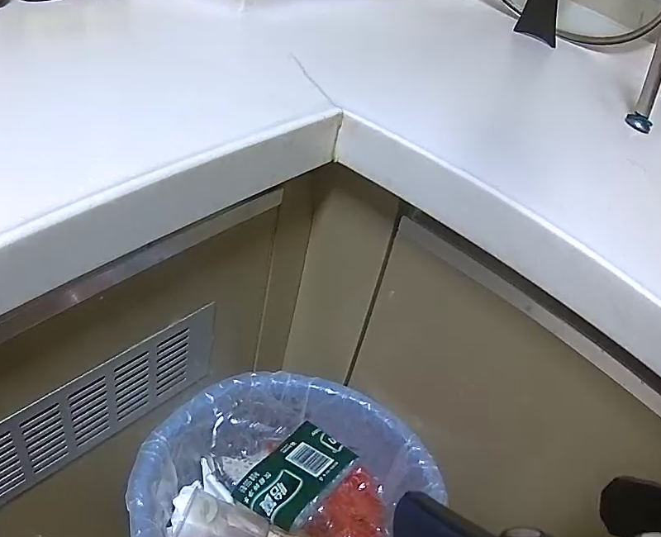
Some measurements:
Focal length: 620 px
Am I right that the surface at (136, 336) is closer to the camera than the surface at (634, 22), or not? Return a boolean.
True
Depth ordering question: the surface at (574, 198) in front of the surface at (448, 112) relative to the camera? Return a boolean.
True
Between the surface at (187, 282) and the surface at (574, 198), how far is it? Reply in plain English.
The distance of the surface at (574, 198) from the surface at (187, 282) is about 262 mm.
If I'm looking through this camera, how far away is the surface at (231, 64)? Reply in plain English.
The depth of the surface at (231, 64) is 444 mm.
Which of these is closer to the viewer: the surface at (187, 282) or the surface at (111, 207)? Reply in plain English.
Comparing the surface at (187, 282) and the surface at (111, 207), the smaller distance from the camera belongs to the surface at (111, 207).
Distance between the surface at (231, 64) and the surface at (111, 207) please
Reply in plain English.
As the crow flies, the surface at (231, 64) to the surface at (111, 207) is 207 mm.
